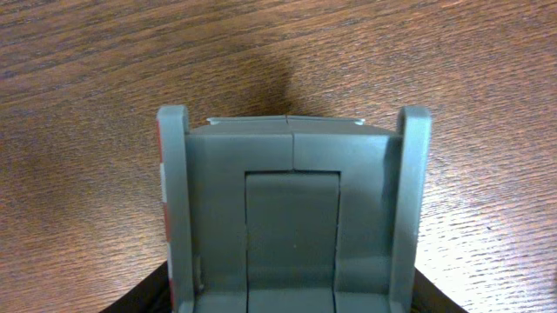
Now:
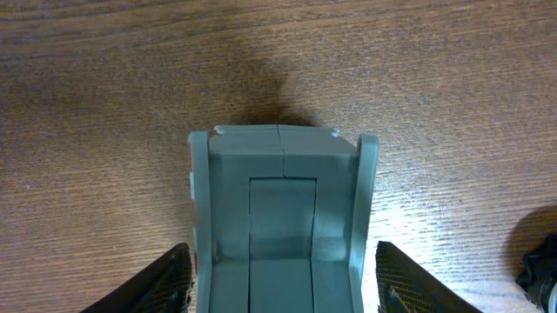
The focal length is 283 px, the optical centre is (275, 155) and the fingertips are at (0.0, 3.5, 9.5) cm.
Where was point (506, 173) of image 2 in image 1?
[543, 189]
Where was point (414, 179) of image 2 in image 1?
[427, 208]
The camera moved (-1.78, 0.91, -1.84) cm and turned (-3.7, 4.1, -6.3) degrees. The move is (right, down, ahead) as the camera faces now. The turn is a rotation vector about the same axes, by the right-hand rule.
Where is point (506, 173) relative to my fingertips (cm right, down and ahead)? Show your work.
In image 1: (543, 189)
Lens distortion: small
Corrected for the turn = (543, 189) rotated by (3.7, -4.1, 6.3) degrees = (501, 195)
Shift in y = 195 - 173 = 22 px
Pixels from centre = 195 - 155 = 40 px
Depth = (focal length * move down - pixels from centre * move ahead) / shift = (283 * 0.91 - 40 * (-1.84)) / 22 = (257.53 - (-73.6)) / 22 = 331.13 / 22 = 15.1 cm
Right of the camera ≈ 12.5 cm
Down from the camera ≈ 1.0 cm
Offset = (right, down, depth) - fingertips = (12.5, 1.0, 15.1) - (0.0, 3.5, 9.5) = (12.5, -2.5, 5.6) cm
Between the fingers? no
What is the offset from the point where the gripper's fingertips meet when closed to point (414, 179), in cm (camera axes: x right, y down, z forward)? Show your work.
In image 1: (427, 208)
Lens distortion: small
Corrected for the turn = (427, 208) rotated by (3.7, -4.1, 6.3) degrees = (395, 202)
Shift in y = 202 - 179 = 23 px
Pixels from centre = 202 - 155 = 47 px
Depth = (focal length * move down - pixels from centre * move ahead) / shift = (283 * 0.91 - 47 * (-1.84)) / 23 = (257.53 - (-86.48)) / 23 = 344.01 / 23 = 15.0 cm
Right of the camera = (x - centre x) * depth / focal length = (414 - 275) * 15.0 / 283 = 7.4 cm
Down from the camera = (y - centre y) * depth / focal length = (179 - 155) * 15.0 / 283 = 1.3 cm
Offset = (right, down, depth) - fingertips = (7.4, 1.3, 15.0) - (0.0, 3.5, 9.5) = (7.4, -2.2, 5.5) cm
Between the fingers? no
